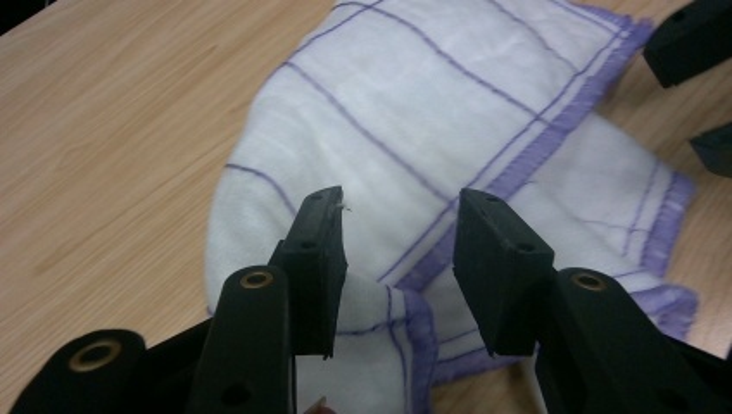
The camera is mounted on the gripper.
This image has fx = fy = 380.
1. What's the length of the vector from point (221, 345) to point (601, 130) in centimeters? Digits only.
15.0
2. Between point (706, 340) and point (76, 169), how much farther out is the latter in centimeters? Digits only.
10.2
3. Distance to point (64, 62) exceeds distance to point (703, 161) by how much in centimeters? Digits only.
15.0
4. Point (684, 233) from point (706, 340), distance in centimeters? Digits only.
3.8
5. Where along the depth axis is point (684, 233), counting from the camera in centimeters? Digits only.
12.0
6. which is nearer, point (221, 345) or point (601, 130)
point (221, 345)
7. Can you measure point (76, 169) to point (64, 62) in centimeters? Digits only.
11.1
